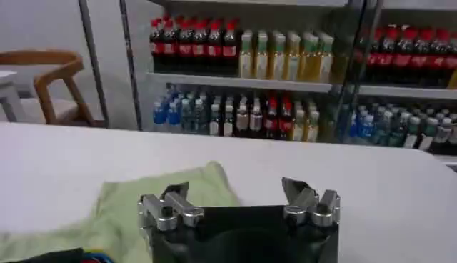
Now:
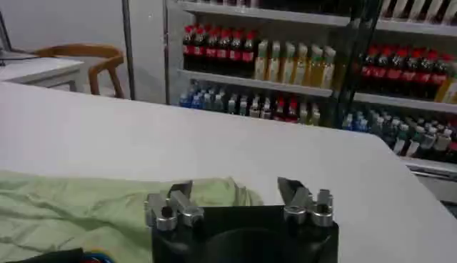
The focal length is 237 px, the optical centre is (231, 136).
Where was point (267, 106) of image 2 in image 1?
[257, 109]
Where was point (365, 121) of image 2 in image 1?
[371, 117]
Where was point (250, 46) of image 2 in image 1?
[231, 38]
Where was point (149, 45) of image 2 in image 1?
[115, 46]
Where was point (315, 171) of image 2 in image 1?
[371, 247]
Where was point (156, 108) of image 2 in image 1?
[100, 138]
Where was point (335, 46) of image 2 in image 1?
[330, 32]
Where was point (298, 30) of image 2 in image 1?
[285, 17]
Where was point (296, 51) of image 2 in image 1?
[287, 40]
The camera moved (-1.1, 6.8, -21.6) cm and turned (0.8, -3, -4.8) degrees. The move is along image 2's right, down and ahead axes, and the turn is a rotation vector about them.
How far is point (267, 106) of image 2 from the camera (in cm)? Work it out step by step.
Same point in image 1: (257, 109)
Lens distortion: small
Corrected for the turn = (257, 109) rotated by (-0.8, 3, 4.8) degrees = (272, 115)
Shift in y = 115 - 106 = 9 px, too small to triangulate
Estimated depth ~ 140.1 cm
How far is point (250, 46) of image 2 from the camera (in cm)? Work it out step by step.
Same point in image 1: (231, 38)
Lens distortion: small
Corrected for the turn = (231, 38) rotated by (-0.8, 3, 4.8) degrees = (251, 42)
Shift in y = 42 - 46 = -4 px, too small to triangulate
Estimated depth ~ 128.7 cm
